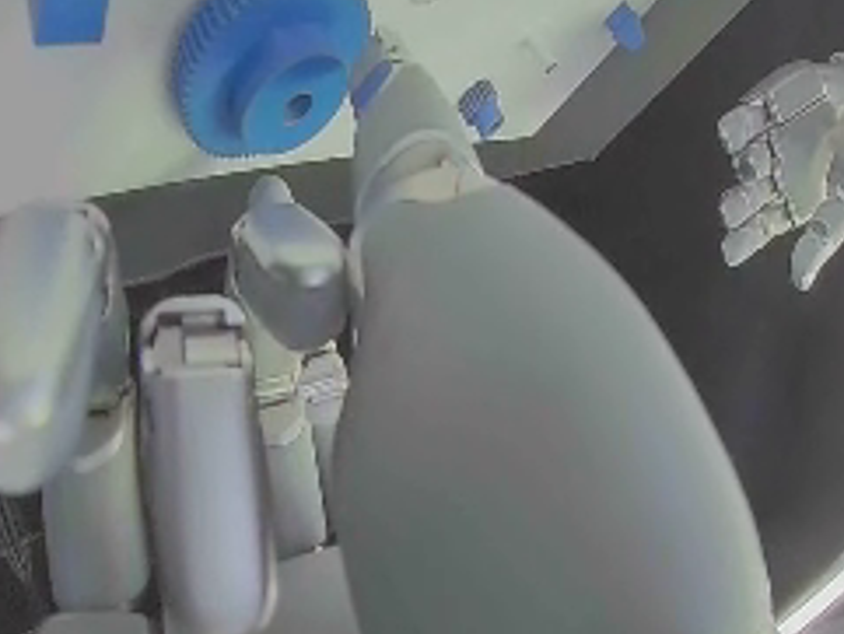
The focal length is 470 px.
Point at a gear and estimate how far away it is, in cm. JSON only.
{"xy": [267, 50], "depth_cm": 11.5}
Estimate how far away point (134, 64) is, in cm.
10.9
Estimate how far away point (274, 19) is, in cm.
11.4
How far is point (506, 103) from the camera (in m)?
0.299
